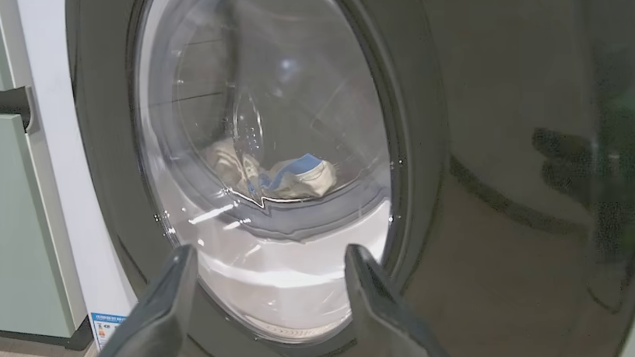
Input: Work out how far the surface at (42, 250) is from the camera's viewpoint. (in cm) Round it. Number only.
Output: 50
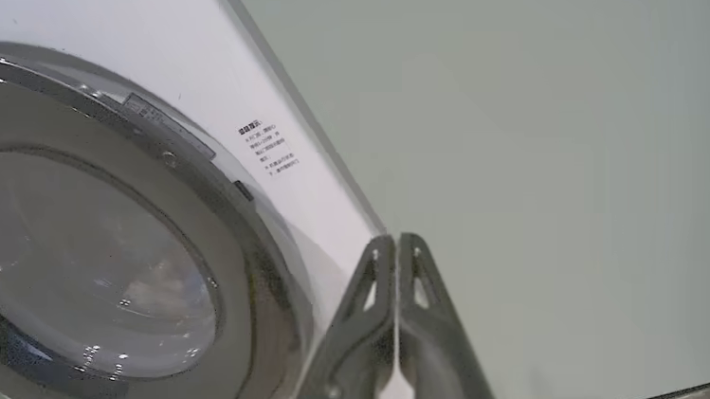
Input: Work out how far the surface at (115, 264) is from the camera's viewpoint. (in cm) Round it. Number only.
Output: 50
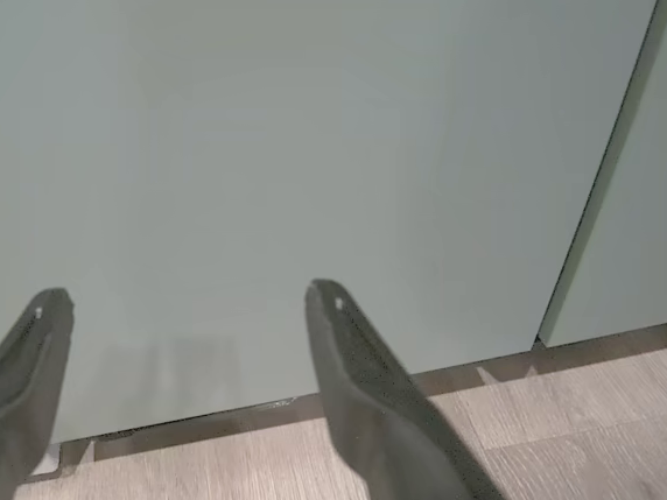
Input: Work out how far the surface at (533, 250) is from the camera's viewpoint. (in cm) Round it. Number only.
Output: 43
